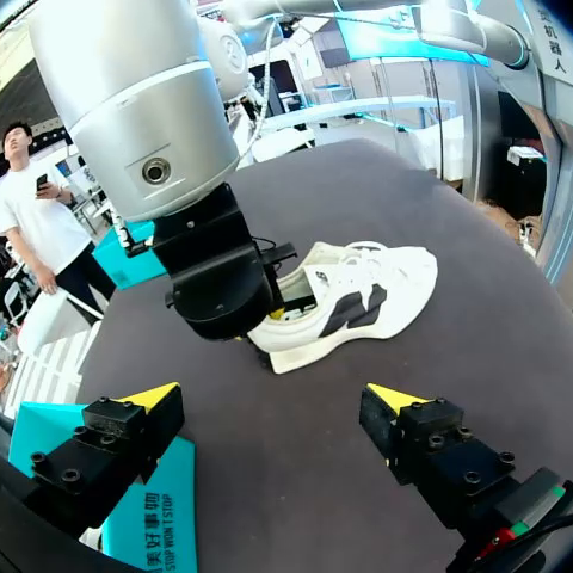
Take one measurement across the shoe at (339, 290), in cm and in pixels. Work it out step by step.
Actual size ≈ 12.5 cm
Endpoints: (324, 244), (355, 338)
Apparent size = √((355 - 324)² + (338 - 244)²) = 99 px
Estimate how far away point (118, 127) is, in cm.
8.5
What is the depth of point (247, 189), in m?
0.812
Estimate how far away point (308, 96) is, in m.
4.491
